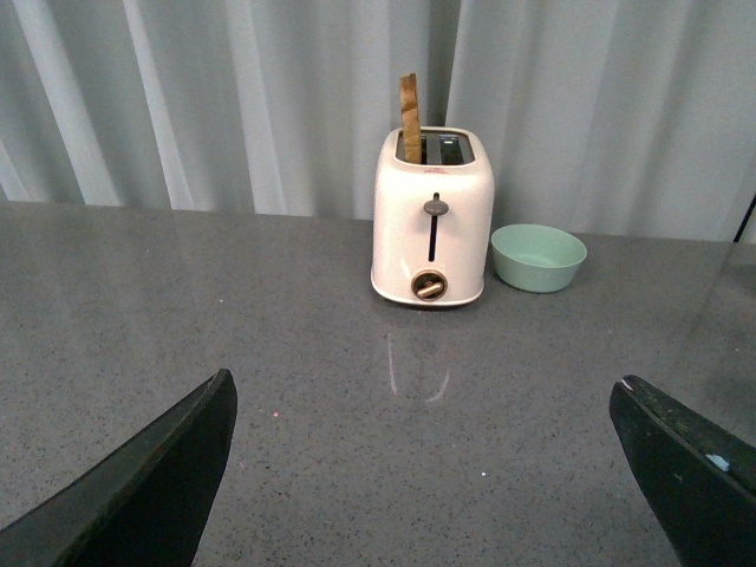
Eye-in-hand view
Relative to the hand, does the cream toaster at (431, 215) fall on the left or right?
Right for the cream toaster at (431, 215).
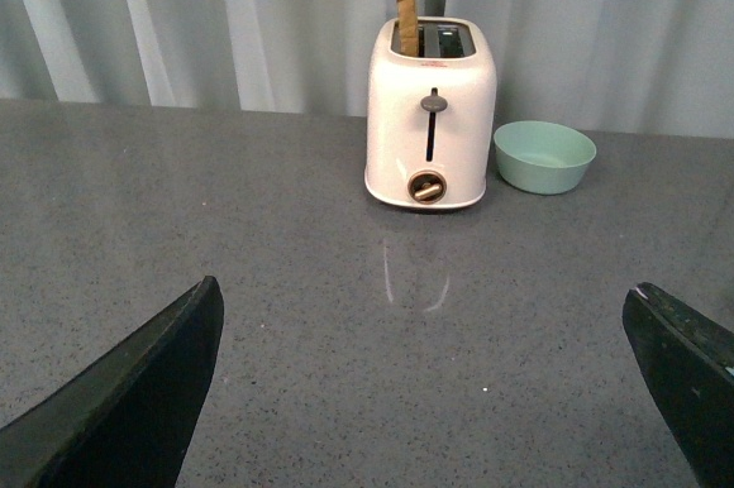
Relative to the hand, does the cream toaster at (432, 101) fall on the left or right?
Right for the cream toaster at (432, 101).
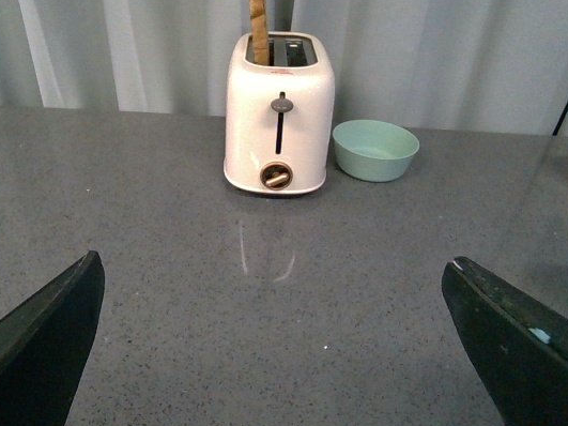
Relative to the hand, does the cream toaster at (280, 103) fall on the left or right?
Right for the cream toaster at (280, 103).
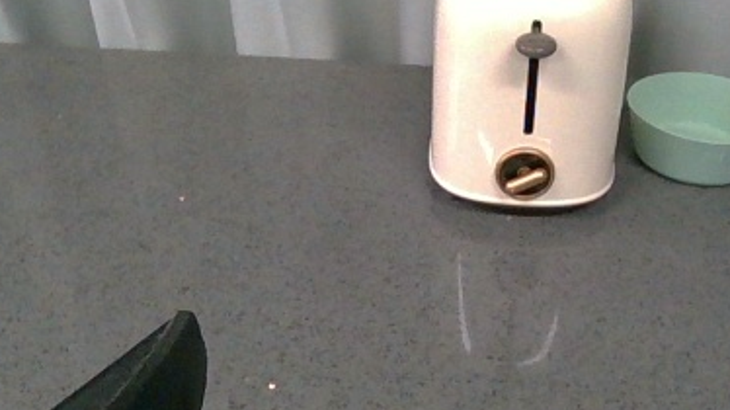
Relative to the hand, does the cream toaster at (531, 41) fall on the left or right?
Right for the cream toaster at (531, 41).
